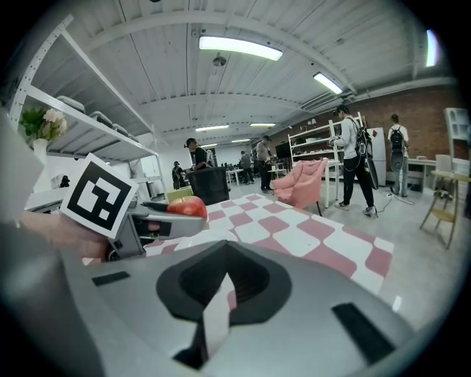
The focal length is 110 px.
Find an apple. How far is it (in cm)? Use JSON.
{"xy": [188, 208], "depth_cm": 19.3}
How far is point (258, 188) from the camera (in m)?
3.97
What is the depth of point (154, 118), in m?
2.64
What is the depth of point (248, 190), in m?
4.02
